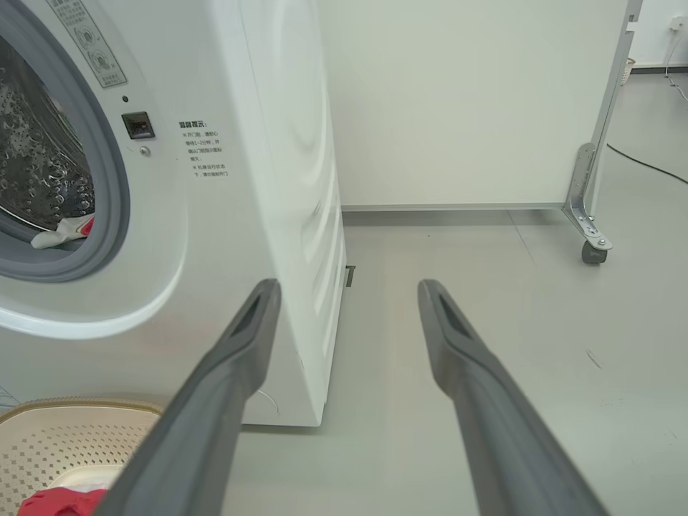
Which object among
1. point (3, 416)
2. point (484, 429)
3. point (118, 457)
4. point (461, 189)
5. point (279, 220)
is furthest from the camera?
point (461, 189)

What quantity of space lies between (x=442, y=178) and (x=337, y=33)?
0.395 m

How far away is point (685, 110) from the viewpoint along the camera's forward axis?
1752 mm

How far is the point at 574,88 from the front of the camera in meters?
0.764

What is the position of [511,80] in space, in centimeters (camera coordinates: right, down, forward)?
(34.8, -37.3, 76.7)

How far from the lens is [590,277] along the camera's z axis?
79.5 cm

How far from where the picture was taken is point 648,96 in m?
1.987

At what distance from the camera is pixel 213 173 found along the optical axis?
29.3cm

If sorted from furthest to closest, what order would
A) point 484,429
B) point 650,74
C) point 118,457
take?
point 650,74 → point 118,457 → point 484,429

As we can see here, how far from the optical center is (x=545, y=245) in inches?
35.97

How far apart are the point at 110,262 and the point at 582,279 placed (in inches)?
35.04

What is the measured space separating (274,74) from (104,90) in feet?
0.490

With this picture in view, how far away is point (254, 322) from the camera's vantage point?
0.292 ft

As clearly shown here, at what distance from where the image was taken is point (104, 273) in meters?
0.387

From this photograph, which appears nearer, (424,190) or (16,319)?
(16,319)

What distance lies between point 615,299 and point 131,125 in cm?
88.0

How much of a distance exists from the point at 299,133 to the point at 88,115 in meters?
0.220

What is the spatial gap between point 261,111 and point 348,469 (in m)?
0.468

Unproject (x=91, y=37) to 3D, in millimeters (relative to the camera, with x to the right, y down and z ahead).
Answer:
(-188, -164, 259)

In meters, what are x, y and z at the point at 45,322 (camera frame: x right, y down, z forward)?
(-0.391, 0.083, 0.436)

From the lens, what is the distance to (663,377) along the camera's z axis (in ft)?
1.869

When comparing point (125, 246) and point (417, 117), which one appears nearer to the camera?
point (125, 246)

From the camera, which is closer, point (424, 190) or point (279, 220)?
point (279, 220)
